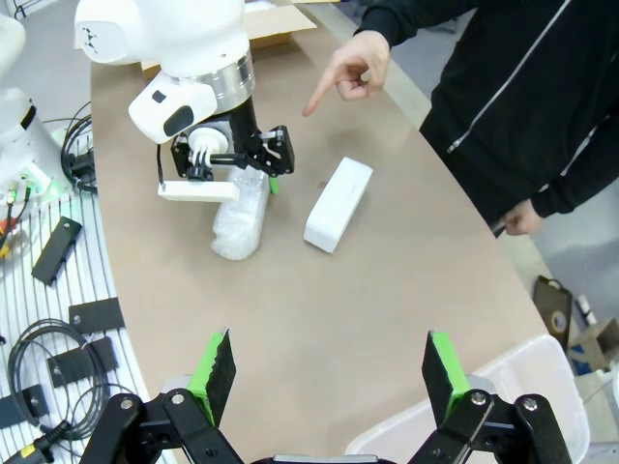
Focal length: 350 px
### Judging from the image, how far is pixel x=273, y=353 from pixel x=358, y=329, in centimeters? Digits only.
12

### Tell me whether pixel x=411, y=90 is closer to the camera than pixel x=298, y=281. Write 1 for yes and 0 for no.
0

### Depth order question: does pixel x=358, y=329 come after pixel x=611, y=188 going away from the camera? Write 1 for yes and 0 for no.
0

### What distance is pixel x=431, y=60 from the camera at, in centimeters? Digits only.
221

